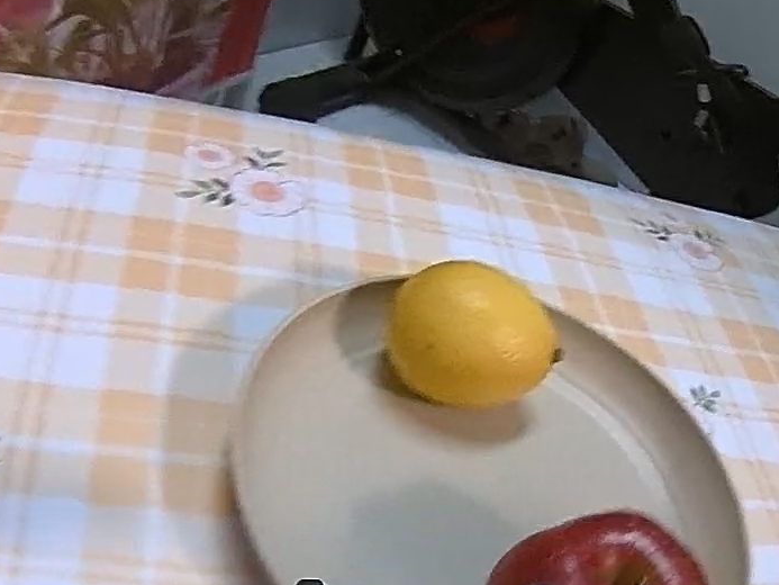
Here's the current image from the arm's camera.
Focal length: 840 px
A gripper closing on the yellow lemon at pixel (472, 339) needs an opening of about 6.3 cm.
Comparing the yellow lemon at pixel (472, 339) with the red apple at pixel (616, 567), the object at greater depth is the yellow lemon.
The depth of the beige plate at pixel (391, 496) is 29.5 cm.
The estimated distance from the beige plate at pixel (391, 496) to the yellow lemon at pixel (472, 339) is 6.3 cm.
